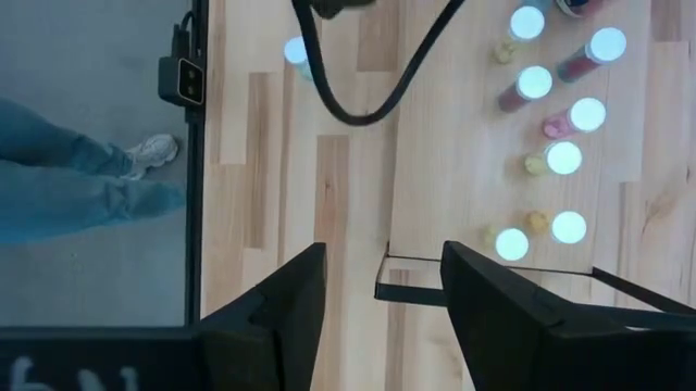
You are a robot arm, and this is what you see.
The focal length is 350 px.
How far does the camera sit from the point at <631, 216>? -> Approximately 37.5 cm.
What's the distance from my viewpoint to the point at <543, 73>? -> Maybe 28.3 cm.
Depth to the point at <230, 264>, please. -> I'd estimate 43.3 cm.
